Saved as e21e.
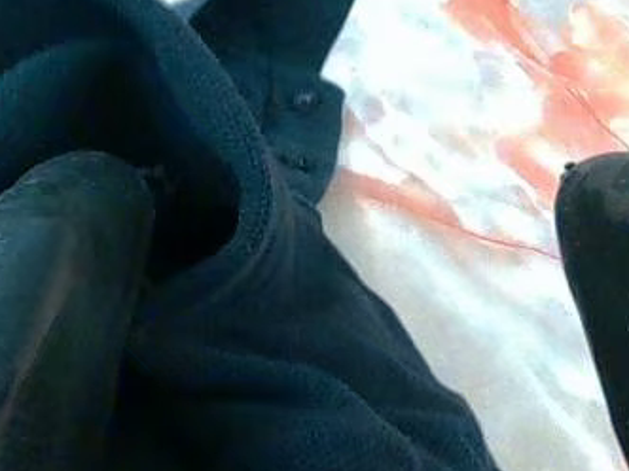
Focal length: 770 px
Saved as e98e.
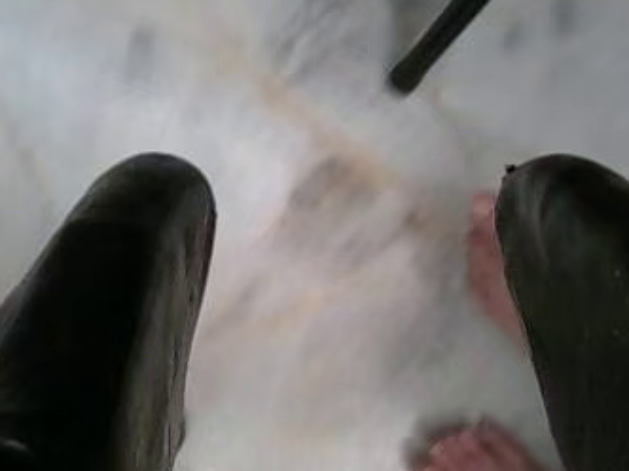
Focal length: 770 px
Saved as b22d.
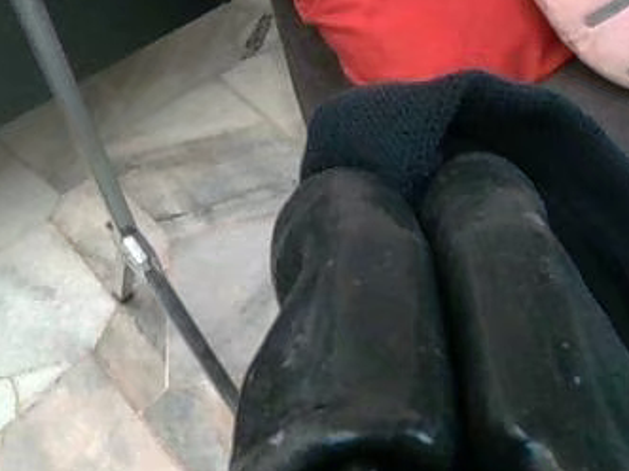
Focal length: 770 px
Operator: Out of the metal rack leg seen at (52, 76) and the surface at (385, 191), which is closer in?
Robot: the surface at (385, 191)
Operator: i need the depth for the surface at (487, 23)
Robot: about 67.9 cm
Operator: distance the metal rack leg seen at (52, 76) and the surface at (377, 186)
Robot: about 66.2 cm
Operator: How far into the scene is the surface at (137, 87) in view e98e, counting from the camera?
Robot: about 64.7 cm
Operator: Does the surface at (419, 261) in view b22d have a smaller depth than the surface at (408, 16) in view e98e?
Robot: yes
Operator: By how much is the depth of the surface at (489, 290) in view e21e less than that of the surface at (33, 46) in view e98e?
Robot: 36.4 cm
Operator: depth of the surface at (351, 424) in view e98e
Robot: about 67.6 cm
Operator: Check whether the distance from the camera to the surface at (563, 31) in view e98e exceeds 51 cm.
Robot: yes
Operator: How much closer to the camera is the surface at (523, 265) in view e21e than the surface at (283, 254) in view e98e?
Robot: 38.2 cm
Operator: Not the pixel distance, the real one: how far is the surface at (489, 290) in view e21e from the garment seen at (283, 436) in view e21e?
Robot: about 18.9 cm
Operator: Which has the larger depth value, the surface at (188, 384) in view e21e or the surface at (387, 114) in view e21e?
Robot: the surface at (387, 114) in view e21e
